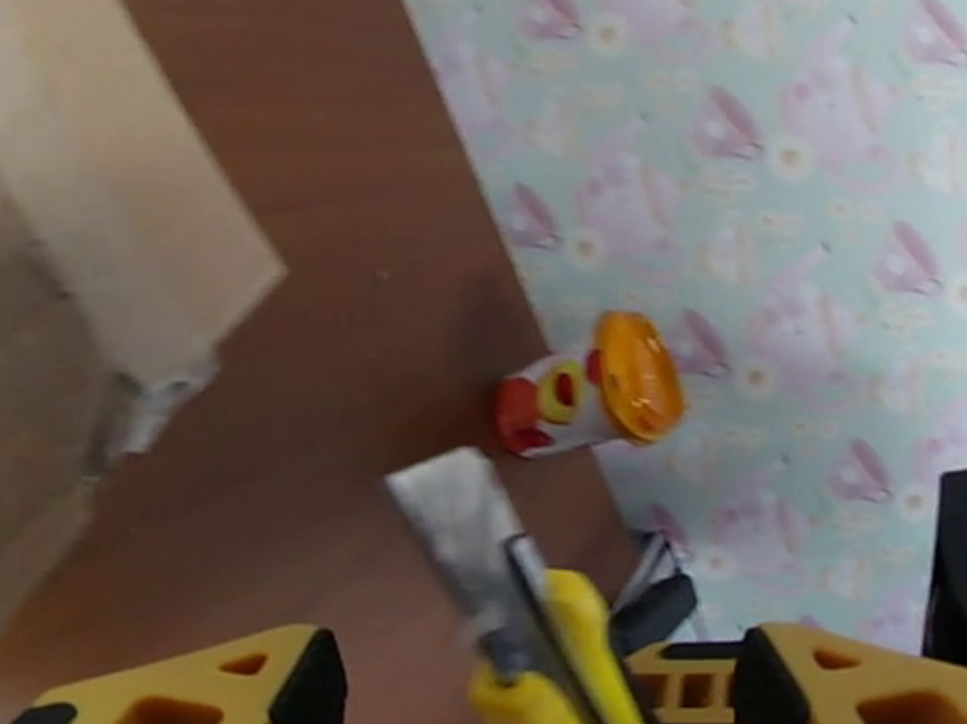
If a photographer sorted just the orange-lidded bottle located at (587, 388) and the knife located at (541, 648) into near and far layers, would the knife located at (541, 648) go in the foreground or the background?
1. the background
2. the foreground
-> 2
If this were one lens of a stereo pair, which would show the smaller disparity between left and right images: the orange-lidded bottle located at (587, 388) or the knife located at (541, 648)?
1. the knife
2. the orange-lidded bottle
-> 2
